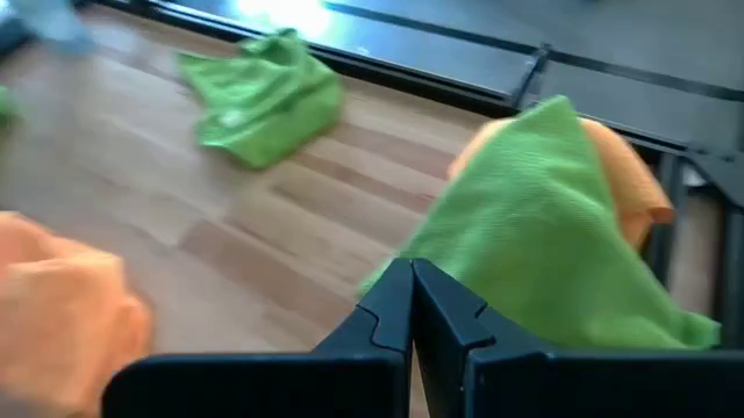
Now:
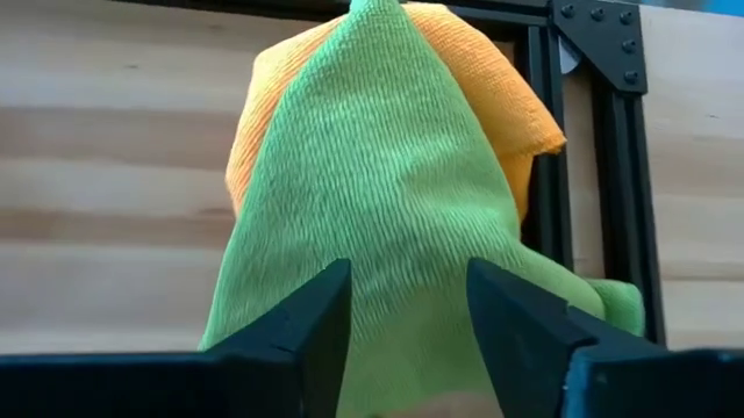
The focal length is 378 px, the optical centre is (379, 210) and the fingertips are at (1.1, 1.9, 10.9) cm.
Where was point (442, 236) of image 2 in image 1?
[562, 198]
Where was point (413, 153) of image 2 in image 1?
[557, 162]
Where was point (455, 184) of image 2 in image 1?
[577, 183]
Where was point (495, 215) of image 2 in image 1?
[599, 206]
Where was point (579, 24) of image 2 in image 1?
[710, 160]
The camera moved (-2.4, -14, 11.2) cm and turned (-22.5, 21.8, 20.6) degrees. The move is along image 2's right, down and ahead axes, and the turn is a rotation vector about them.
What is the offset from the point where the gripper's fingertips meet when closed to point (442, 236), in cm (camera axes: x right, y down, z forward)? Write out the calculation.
Same point in image 1: (562, 198)
Lens distortion: small
With the camera's turn undone = (562, 198) rotated by (22.5, -21.8, -20.6) degrees = (375, 8)
Disparity in y = 8 - 236 = -228 px
Pixels from centre = 8 - 210 = -202 px
Depth = (focal length * move down - pixels from centre * move ahead) / disparity = (378 * (-14) - (-202) * 11.2) / (-228) = (-5292 - (-2262.4)) / (-228) = -3029.6 / (-228) = 13.3 cm
Right of the camera = (x - centre x) * depth / focal length = (442 - 379) * 13.3 / 378 = 2.2 cm
Down from the camera = (y - centre y) * depth / focal length = (236 - 210) * 13.3 / 378 = 0.9 cm
Offset = (right, down, depth) - fingertips = (2.2, 0.9, 13.3) - (1.1, 1.9, 10.9) = (1.1, -1.0, 2.4) cm
Between the fingers? no
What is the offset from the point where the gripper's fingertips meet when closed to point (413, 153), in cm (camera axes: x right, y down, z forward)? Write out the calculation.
Same point in image 1: (557, 162)
Lens distortion: small
With the camera's turn undone = (557, 162) rotated by (22.5, -21.8, -20.6) degrees = (360, -33)
Disparity in y = -33 - 153 = -186 px
Pixels from centre = -33 - 210 = -243 px
Depth = (focal length * move down - pixels from centre * move ahead) / disparity = (378 * (-14) - (-243) * 11.2) / (-186) = (-5292 - (-2721.6)) / (-186) = -2570.4 / (-186) = 13.8 cm
Right of the camera = (x - centre x) * depth / focal length = (413 - 379) * 13.8 / 378 = 1.2 cm
Down from the camera = (y - centre y) * depth / focal length = (153 - 210) * 13.8 / 378 = -2.1 cm
Offset = (right, down, depth) - fingertips = (1.2, -2.1, 13.8) - (1.1, 1.9, 10.9) = (0.1, -4.0, 2.9) cm
Between the fingers? no
